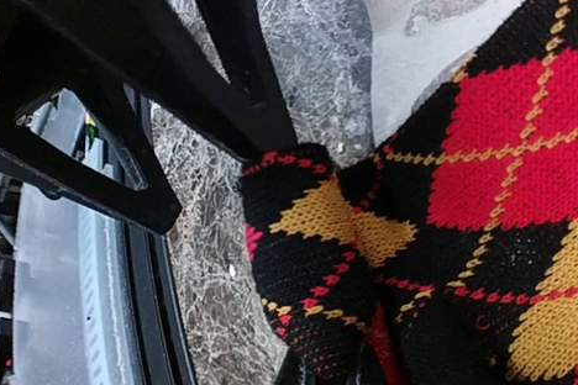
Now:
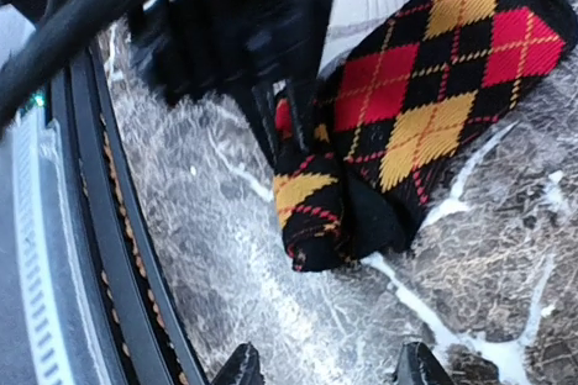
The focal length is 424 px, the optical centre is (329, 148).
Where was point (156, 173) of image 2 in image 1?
[193, 262]
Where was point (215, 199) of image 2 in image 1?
[259, 328]
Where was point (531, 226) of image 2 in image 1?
out of view
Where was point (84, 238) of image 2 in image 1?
[133, 332]
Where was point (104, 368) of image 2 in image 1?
out of view
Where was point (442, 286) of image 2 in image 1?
out of view
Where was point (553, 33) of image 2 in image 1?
out of view
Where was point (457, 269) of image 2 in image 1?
out of view
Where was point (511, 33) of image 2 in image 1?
out of view
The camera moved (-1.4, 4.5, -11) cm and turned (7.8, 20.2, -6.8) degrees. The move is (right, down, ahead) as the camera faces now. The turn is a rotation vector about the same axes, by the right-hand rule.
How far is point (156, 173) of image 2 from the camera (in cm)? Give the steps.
Match in image 1: (193, 262)
Lens distortion: too large to triangulate
Estimated depth ≈ 24.2 cm
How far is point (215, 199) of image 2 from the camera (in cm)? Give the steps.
Match in image 1: (259, 328)
Lens distortion: too large to triangulate
Estimated depth ≈ 21.6 cm
